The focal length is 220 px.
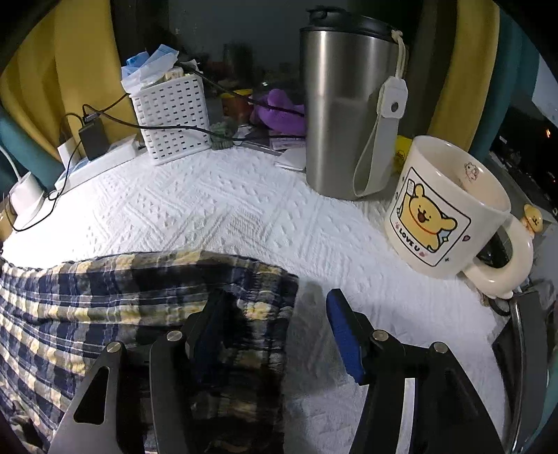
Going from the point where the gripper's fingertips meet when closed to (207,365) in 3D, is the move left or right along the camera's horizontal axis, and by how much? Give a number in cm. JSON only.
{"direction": "left", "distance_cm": 2.9}

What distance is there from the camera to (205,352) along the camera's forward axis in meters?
0.075

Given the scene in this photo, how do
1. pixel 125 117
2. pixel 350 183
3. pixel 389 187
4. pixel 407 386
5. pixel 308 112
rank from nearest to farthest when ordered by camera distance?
pixel 407 386 → pixel 308 112 → pixel 350 183 → pixel 389 187 → pixel 125 117

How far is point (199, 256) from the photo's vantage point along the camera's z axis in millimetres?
124

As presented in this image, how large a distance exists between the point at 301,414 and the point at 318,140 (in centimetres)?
19.6

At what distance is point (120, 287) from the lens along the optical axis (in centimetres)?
11.4

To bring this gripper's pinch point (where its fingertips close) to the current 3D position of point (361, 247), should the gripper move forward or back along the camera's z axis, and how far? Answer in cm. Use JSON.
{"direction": "forward", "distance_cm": 3.1}

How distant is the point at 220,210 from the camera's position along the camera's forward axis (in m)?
0.190

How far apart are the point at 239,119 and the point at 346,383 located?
36.2cm

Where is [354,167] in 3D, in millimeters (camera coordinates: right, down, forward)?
(64, -59, 163)

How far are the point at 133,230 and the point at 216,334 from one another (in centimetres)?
15.4

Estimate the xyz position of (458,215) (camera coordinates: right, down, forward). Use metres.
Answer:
(0.111, -0.014, 0.096)

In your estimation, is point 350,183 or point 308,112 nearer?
point 308,112

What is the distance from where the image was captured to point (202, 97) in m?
0.218

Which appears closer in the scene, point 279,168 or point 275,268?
point 275,268

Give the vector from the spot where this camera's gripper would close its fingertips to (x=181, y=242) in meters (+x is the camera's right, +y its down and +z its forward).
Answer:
(-0.081, -0.034, 0.039)

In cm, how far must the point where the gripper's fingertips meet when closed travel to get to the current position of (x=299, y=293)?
1.6

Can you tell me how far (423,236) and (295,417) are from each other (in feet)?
0.463

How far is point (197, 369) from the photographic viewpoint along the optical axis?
0.214 ft

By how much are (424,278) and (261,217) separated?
0.478 feet

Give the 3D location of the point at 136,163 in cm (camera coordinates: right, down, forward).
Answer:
(-21.9, -11.8, 27.0)

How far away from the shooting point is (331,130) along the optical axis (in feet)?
0.490

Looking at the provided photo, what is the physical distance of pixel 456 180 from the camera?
0.465ft

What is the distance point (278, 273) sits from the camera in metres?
0.120

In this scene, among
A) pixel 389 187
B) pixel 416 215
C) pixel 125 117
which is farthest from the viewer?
pixel 125 117

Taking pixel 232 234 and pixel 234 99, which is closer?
pixel 232 234

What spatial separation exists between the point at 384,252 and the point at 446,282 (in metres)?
0.064
